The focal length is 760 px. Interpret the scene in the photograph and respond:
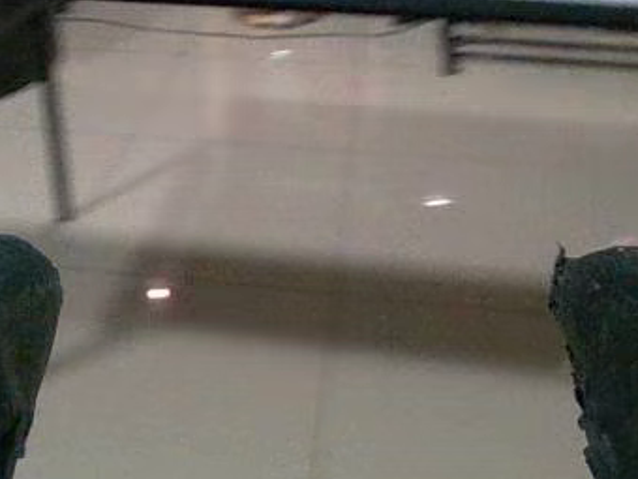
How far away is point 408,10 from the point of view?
20.61 inches

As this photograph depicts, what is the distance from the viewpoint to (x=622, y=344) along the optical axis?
0.290 ft

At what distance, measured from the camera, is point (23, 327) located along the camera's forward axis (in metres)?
0.085

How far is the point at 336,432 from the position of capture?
1.014m
